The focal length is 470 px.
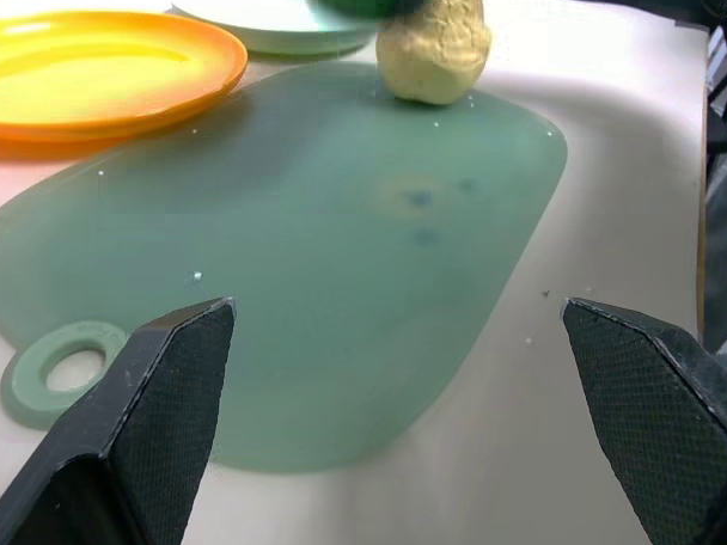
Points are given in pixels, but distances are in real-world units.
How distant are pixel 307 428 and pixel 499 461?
0.190ft

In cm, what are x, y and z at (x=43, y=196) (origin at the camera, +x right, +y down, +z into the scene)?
(-14.7, -3.5, 21.3)

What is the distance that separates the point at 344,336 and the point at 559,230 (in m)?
0.130

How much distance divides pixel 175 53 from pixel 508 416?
1.133 feet

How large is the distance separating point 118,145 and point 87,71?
11.4 centimetres

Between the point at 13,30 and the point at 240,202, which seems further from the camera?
the point at 13,30

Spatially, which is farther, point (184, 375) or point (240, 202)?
point (240, 202)

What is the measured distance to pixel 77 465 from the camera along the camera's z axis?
0.054m

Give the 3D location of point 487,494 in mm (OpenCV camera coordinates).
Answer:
(35, 63, 133)

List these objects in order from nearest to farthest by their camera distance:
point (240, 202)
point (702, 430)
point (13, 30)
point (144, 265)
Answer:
point (702, 430)
point (144, 265)
point (240, 202)
point (13, 30)

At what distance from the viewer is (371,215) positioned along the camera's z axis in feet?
0.742

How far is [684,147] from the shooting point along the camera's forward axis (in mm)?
320

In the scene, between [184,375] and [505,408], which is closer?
[184,375]

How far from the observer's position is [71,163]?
23.8 cm

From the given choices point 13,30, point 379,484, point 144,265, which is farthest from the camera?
point 13,30

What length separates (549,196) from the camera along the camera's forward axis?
0.256 meters

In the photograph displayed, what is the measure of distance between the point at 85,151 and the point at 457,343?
0.702 feet

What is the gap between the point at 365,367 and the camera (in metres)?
0.160

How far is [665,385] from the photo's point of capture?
7.0 cm

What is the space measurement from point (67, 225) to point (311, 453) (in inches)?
5.86

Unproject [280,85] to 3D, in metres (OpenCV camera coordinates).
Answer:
(-0.059, -0.133, 0.333)

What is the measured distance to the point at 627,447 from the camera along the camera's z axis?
0.261ft

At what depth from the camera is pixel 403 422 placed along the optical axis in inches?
5.76
